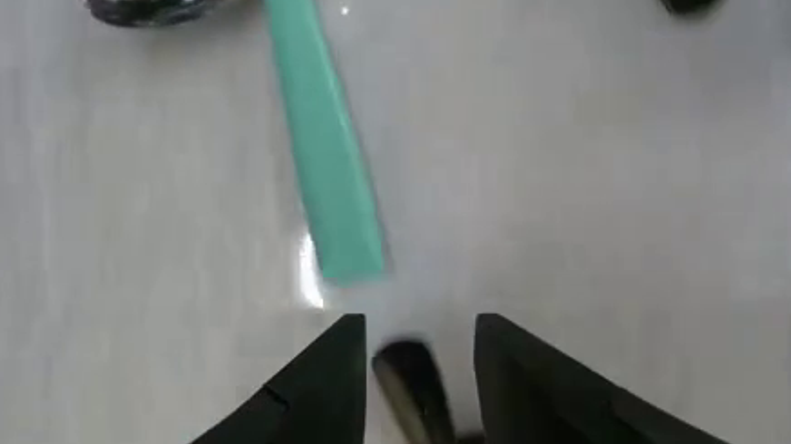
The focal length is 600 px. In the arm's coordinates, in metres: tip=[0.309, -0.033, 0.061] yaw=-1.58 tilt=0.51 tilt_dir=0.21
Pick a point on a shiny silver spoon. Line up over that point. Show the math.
Shiny silver spoon: at (425, 439)
Spot straight below the gripper: (443, 342)
Gap right in the image ~ -0.005 m
Gap up in the image ~ -0.026 m
Image right, in the arm's axes = (cos(yaw), sin(yaw)) = (cos(-1.58), sin(-1.58)) = (-0.009, -1.000)
Image up, in the arm's axes = (-sin(yaw), cos(yaw)) = (1.000, -0.009)
Move = gap right * image right + gap up * image up = -0.005 * (-0.009, -1.000) + (-0.026) * (1.000, -0.009) = (-0.026, 0.005) m
Goal = tip + move = (0.309, -0.033) + (-0.026, 0.005) = (0.283, -0.028) m
Distance to move = sqrt((-0.026)**2 + 0.005**2) = 0.026 m
Already lined up (within 0.02 m)? 0.026 >= 0.02, so no
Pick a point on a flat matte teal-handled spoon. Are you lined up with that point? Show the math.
Flat matte teal-handled spoon: at (300, 86)
Spot straight below the gripper: (443, 342)
Gap right in the image ~ -0.041 m
Gap up in the image ~ 0.075 m
Image right, in the arm's axes = (cos(yaw), sin(yaw)) = (cos(-1.58), sin(-1.58)) = (-0.009, -1.000)
Image up, in the arm's axes = (-sin(yaw), cos(yaw)) = (1.000, -0.009)
Move = gap right * image right + gap up * image up = -0.041 * (-0.009, -1.000) + 0.075 * (1.000, -0.009) = (0.075, 0.040) m
Goal = tip + move = (0.309, -0.033) + (0.075, 0.040) = (0.384, 0.007) m
Distance to move = sqrt(0.075**2 + 0.040**2) = 0.085 m
Lined up (within 0.02 m)? 0.085 >= 0.02, so no
